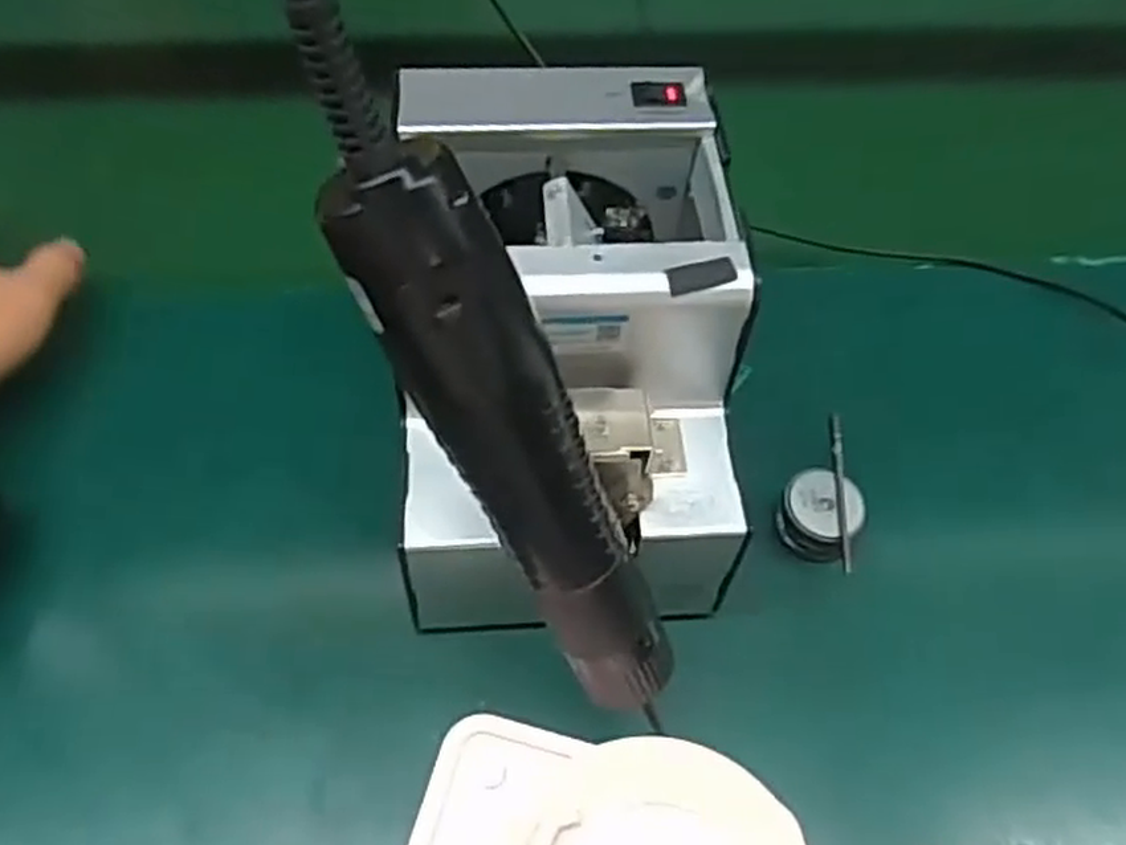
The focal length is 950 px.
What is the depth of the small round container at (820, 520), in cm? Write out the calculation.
Edge pixels: (821, 467), (821, 562)
Real span ≈ 4.3 cm
Apparent span = 562 - 467 = 95 px
Depth = focal length * real span / apparent span = 950 * 4.3 / 95 = 43.0 cm
